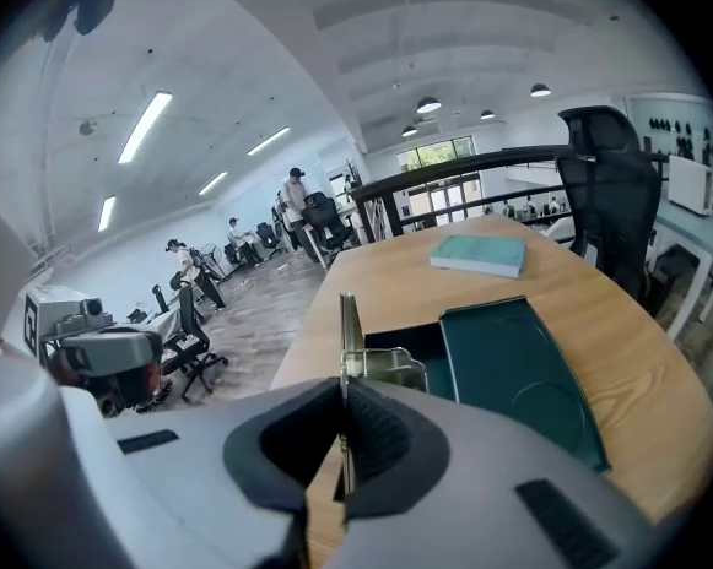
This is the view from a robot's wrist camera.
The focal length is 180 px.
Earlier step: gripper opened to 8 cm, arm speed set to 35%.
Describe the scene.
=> A gripper is held over a wooden table with a dark green tray-like object and a teal book on it. Behind it is a bright, white-walled office with black chairs and several people. Long ceiling lights and domed pendant lamps hang overhead.
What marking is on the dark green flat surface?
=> It has curved, circular outlines on it.
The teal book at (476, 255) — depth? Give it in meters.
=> 0.44 m
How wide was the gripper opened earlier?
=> 8 cm
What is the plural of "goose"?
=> Geese
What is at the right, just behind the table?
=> A black office chair
